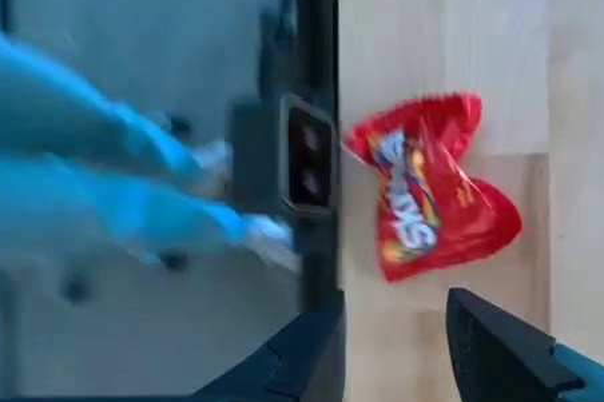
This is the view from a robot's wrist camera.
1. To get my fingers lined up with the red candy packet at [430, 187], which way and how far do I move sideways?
I'd say 1.7cm to the right.
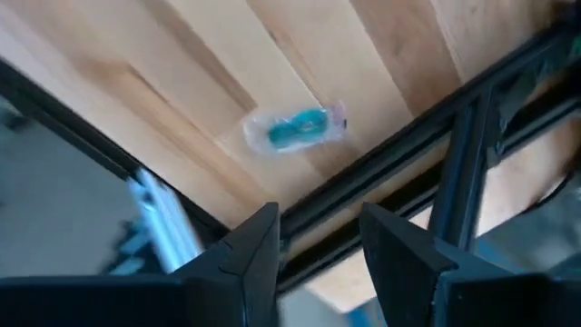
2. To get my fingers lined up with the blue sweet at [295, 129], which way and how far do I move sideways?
I'd say 1.2cm to the left.
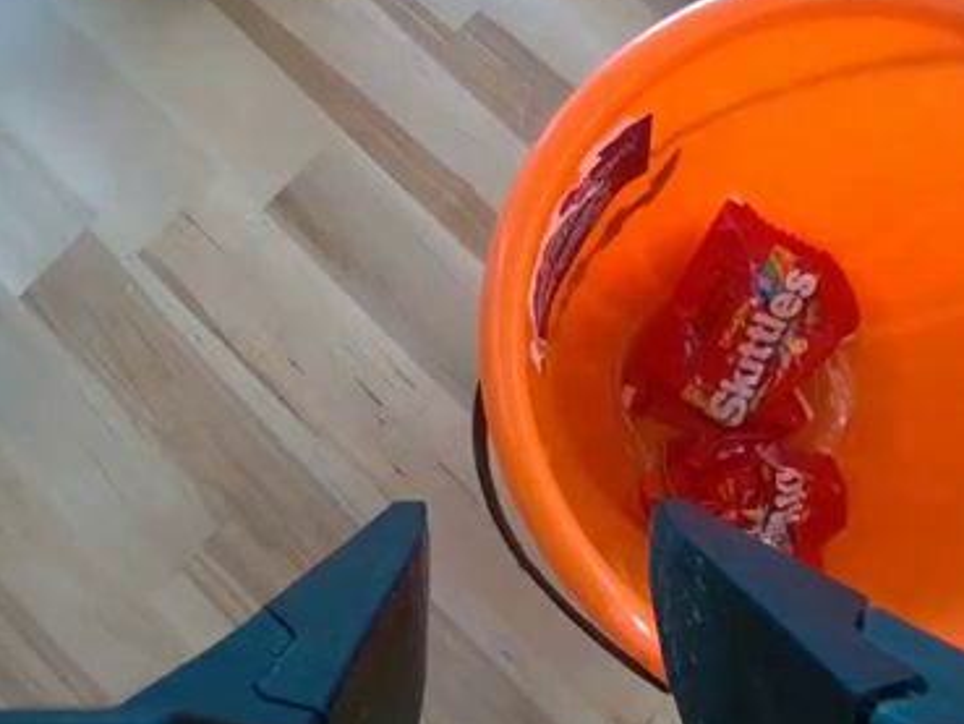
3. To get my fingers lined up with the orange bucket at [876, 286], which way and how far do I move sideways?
I'd say 12.5cm to the right.
